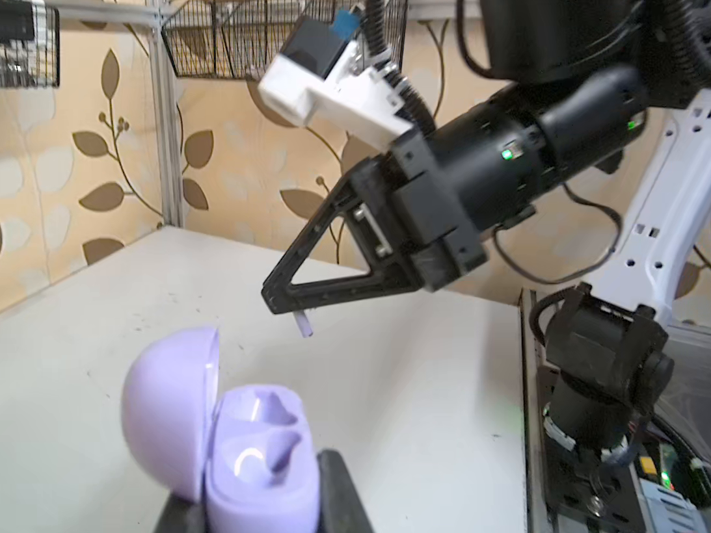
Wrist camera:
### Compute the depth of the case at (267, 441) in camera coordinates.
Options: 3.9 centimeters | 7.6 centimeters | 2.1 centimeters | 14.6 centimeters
7.6 centimeters

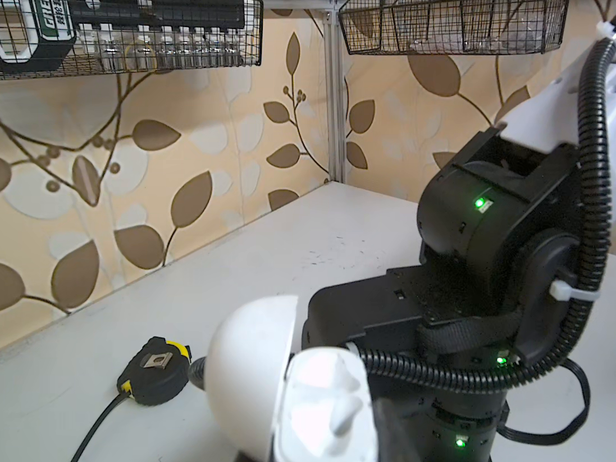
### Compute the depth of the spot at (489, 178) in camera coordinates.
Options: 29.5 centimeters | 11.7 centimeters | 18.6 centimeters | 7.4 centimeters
18.6 centimeters

